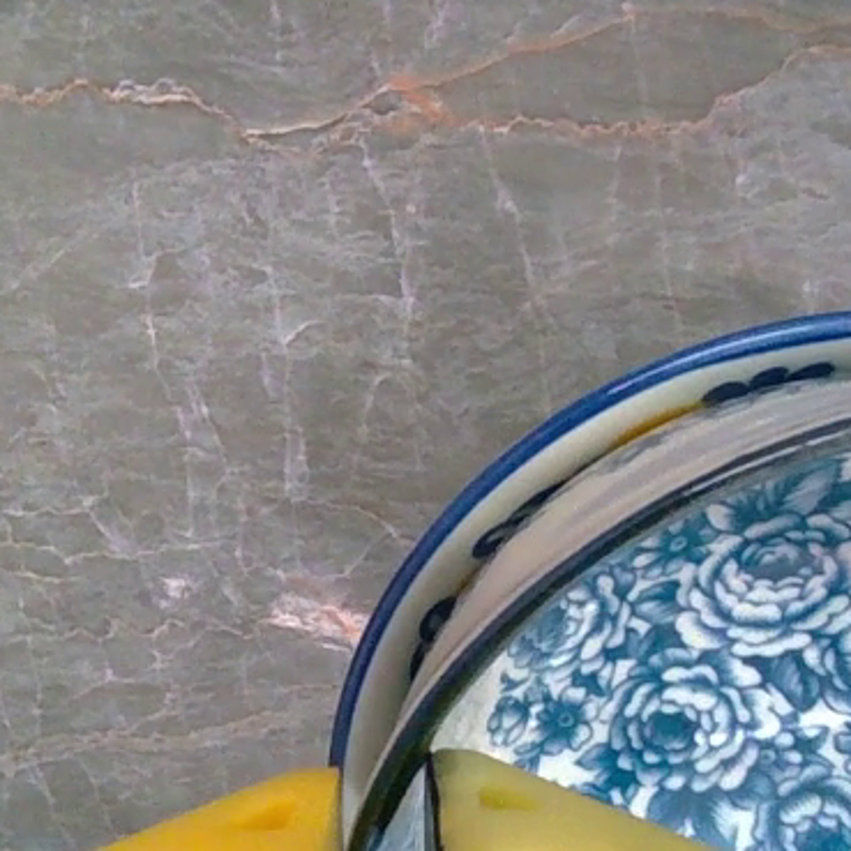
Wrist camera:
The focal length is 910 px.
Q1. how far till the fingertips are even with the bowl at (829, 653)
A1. 3.3 centimeters

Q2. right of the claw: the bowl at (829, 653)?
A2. yes

